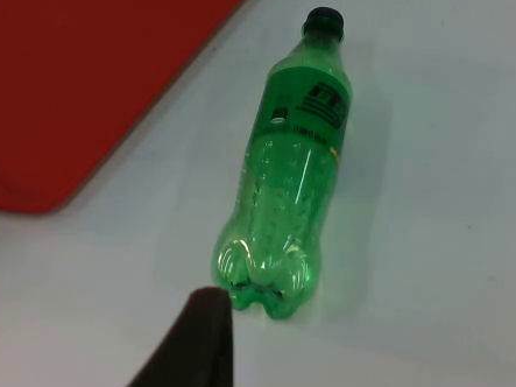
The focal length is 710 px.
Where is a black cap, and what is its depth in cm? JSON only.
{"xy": [324, 19], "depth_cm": 53.1}
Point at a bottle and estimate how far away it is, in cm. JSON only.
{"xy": [267, 252], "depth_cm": 40.1}
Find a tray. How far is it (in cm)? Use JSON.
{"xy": [39, 44], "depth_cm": 58.3}
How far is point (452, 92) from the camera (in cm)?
53.4
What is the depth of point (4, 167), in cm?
50.2
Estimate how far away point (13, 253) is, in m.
0.46
